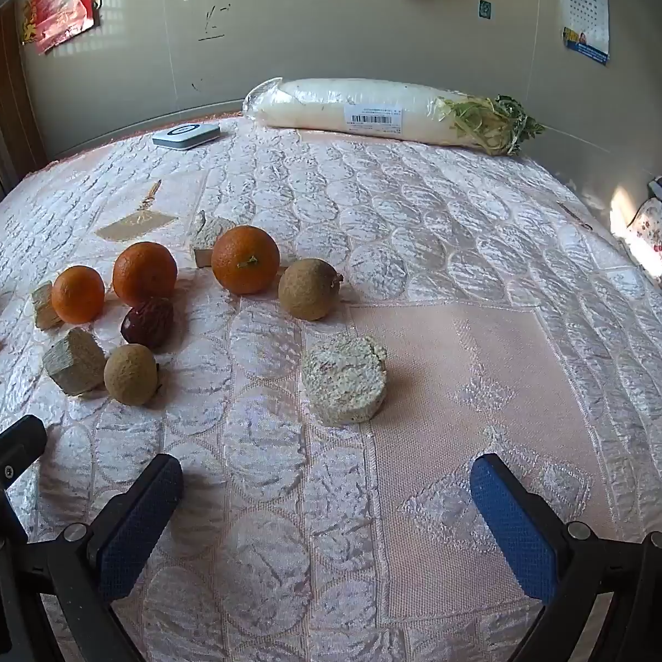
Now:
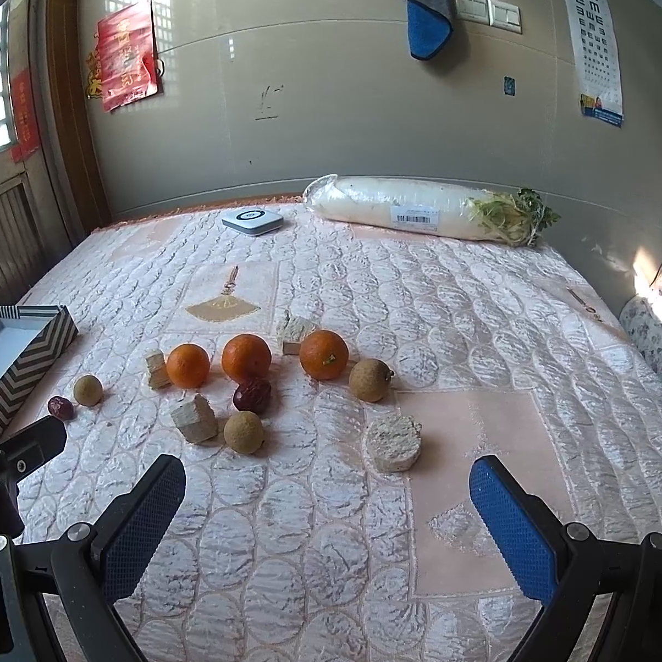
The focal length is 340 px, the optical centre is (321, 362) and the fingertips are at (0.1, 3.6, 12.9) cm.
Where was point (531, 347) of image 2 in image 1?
[526, 257]
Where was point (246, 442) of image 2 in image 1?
[130, 388]
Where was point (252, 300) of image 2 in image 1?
[170, 211]
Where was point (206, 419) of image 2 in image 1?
[87, 360]
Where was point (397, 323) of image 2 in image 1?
[349, 222]
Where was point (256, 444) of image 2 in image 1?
[147, 390]
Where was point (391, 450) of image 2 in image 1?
[340, 390]
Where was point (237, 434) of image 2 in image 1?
[117, 377]
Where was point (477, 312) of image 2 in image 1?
[453, 213]
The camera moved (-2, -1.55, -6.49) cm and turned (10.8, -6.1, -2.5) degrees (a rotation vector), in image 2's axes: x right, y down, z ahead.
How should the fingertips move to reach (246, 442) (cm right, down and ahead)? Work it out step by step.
In image 1: (130, 388)
Lens distortion: too large to triangulate
Depth by eye ≈ 18.4 cm
Right of the camera ≈ -4.2 cm
Down from the camera ≈ 4.5 cm
From the fingertips = (right, down, depth) − fingertips = (-4.2, 4.5, 18.4) − (0.1, 3.6, 12.9) = (-4.3, 0.9, 5.5) cm
Would the fingertips close on that exact spot? no
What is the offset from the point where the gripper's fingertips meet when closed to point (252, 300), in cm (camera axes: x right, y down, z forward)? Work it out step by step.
In image 1: (170, 211)
Lens distortion: too large to triangulate
Depth by eye ≈ 31.6 cm
Right of the camera ≈ -6.6 cm
Down from the camera ≈ -6.0 cm
From the fingertips = (right, down, depth) − fingertips = (-6.6, -6.0, 31.6) − (0.1, 3.6, 12.9) = (-6.7, -9.6, 18.7) cm
Would the fingertips close on that exact spot? no
